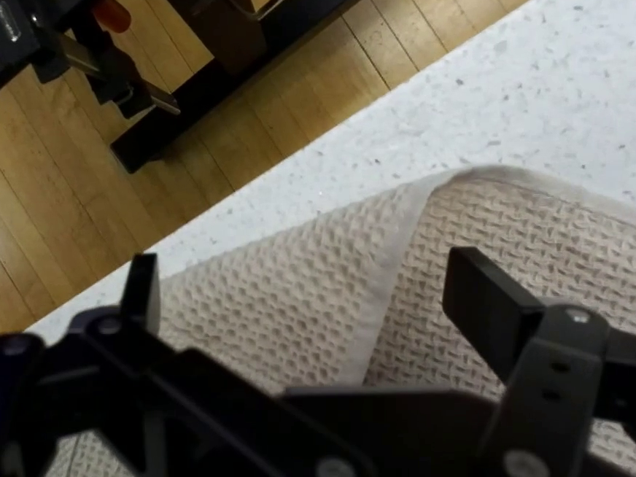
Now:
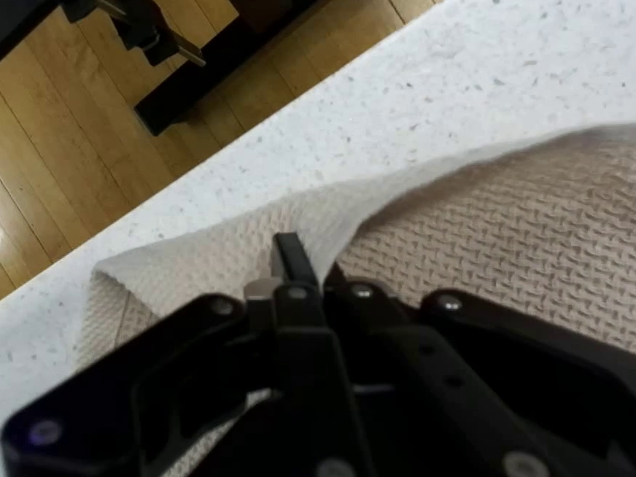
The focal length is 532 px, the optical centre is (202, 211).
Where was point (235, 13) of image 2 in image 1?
[211, 56]
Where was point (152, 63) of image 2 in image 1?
[126, 116]
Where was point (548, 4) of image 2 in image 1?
[509, 87]
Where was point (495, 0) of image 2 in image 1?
[459, 81]
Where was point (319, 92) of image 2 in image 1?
[289, 166]
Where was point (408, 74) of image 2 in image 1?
[377, 151]
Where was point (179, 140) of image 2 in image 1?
[154, 178]
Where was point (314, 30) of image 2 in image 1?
[288, 73]
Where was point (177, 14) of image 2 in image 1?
[154, 55]
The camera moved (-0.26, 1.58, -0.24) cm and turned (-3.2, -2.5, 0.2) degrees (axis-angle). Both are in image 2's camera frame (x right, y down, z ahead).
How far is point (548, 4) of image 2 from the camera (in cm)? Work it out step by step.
Match in image 1: (509, 87)
Lens distortion: small
Without the rotation = (509, 87) rotated by (3.2, 2.5, -0.2) degrees = (545, 50)
Disparity in y = 50 - 4 = 46 px
Pixels from centre = 50 - 211 = -161 px
Depth = (focal length * move down - pixels from centre * move ahead) / disparity = (532 * 1.58 - (-161) * (-0.24)) / 46 = (840.56 - 38.64) / 46 = 801.92 / 46 = 17.4 cm
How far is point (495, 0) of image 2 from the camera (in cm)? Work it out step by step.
Match in image 1: (459, 81)
Lens distortion: small
Without the rotation = (459, 81) rotated by (3.2, 2.5, -0.2) degrees = (492, 45)
Disparity in y = 45 - 0 = 45 px
Pixels from centre = 45 - 211 = -166 px
Depth = (focal length * move down - pixels from centre * move ahead) / disparity = (532 * 1.58 - (-166) * (-0.24)) / 45 = (840.56 - 39.84) / 45 = 800.72 / 45 = 17.8 cm
